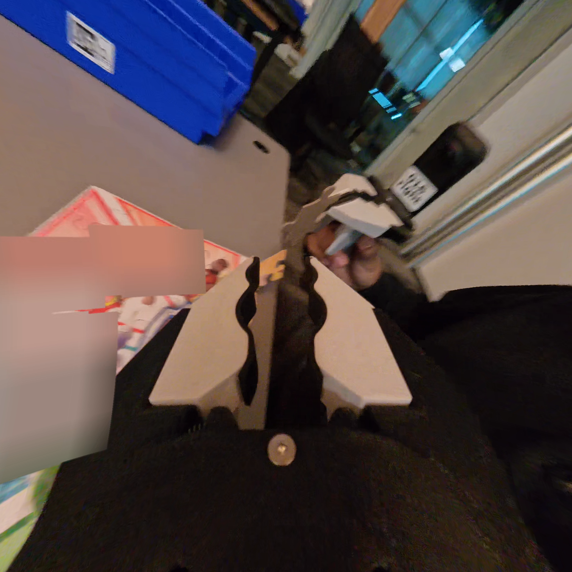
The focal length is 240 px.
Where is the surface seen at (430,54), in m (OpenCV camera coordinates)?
(2.442, -3.924, 4.060)

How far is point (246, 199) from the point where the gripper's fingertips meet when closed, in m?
0.220

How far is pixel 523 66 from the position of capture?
2.180 meters

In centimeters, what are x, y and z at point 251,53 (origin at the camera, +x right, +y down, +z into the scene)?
(-5.7, -39.0, 40.3)

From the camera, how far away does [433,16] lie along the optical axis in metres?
3.906

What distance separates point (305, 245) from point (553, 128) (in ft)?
10.724

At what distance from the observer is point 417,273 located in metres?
2.874

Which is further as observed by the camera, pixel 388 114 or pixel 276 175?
pixel 388 114

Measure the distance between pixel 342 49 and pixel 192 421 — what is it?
2.435 m

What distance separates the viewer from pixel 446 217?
8.668 ft

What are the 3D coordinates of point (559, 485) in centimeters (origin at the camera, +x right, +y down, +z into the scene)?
(18.9, 13.8, 16.6)

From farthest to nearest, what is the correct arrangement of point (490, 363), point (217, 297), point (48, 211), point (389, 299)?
point (389, 299) → point (490, 363) → point (48, 211) → point (217, 297)

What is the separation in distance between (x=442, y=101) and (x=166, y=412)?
419.1cm

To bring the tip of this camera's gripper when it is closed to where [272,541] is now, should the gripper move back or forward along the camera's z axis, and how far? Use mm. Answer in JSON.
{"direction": "back", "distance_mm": 114}

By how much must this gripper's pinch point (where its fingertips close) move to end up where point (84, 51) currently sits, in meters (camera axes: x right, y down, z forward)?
(-0.226, -0.248, 0.116)

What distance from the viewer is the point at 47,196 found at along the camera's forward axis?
180 millimetres

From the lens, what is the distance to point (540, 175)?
2.053m

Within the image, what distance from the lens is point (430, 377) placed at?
2.72 inches

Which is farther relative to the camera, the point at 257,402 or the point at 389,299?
the point at 389,299

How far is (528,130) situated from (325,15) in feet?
15.824

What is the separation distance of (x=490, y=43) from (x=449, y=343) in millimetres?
4115

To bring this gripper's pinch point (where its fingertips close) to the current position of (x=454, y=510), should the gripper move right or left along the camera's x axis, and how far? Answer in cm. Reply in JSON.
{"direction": "right", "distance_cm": 3.0}

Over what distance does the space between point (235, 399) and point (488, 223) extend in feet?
10.470

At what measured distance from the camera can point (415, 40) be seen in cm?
411.2

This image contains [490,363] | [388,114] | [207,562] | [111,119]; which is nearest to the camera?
[207,562]

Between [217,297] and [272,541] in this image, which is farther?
[217,297]

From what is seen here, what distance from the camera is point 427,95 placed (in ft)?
12.830
